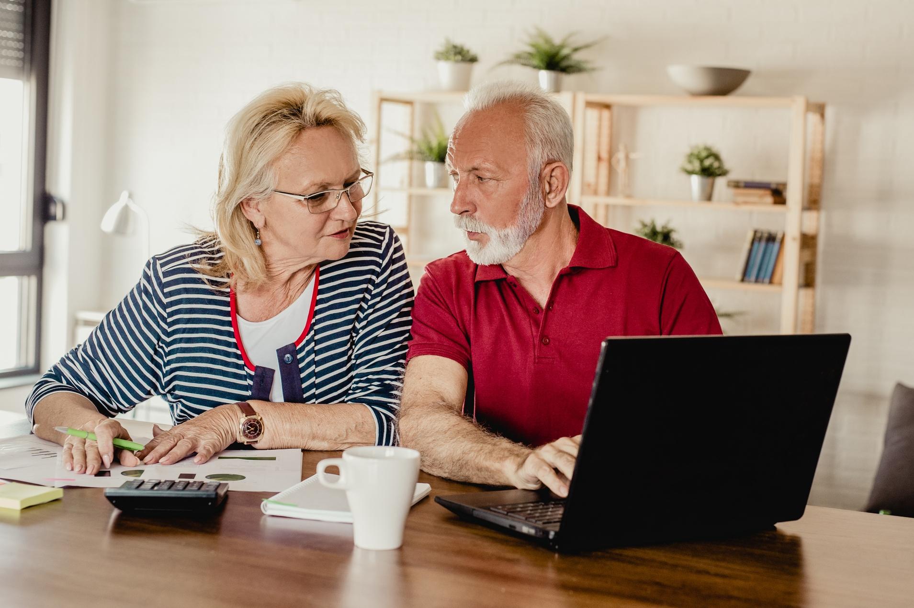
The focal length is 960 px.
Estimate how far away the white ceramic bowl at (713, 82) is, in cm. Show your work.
Endpoints: (666, 70), (750, 73)
Actual size ≈ 34.7 cm
Size in the image = √((750 − 666)² + (73 − 70)²) = 84 px
Distance = focal length × actual size / size in the image = 960 × 34.7 / 84 = 396.6 cm
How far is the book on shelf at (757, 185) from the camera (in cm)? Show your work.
Endpoints: (727, 182), (786, 187)
Actual size ≈ 24.2 cm
Size in the image = √((786 − 727)² + (187 − 182)²) = 59 px
Distance = focal length × actual size / size in the image = 960 × 24.2 / 59 = 393.8 cm
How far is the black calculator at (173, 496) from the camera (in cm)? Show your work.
Endpoints: (104, 494), (227, 496)
Actual size ≈ 16.6 cm
Size in the image = √((227 − 104)² + (496 − 494)²) = 123 px
Distance = focal length × actual size / size in the image = 960 × 16.6 / 123 = 129.6 cm
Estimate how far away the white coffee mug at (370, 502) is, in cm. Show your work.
Endpoints: (370, 445), (370, 550)
Actual size ≈ 12.7 cm
Size in the image = 550 − 445 = 105 px
Distance = focal length × actual size / size in the image = 960 × 12.7 / 105 = 116.1 cm
